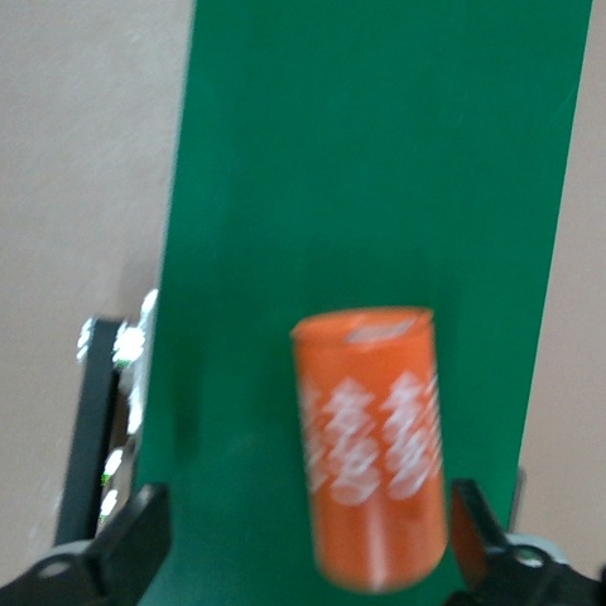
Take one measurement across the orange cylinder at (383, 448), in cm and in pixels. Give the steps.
Actual size ~ 4.4 cm
Edges: (304, 457), (440, 443)
Apparent size = sqrt((440 - 304)**2 + (457 - 443)**2) = 137 px
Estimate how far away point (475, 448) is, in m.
0.195
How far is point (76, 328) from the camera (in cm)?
22.1
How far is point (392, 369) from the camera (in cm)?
14.1
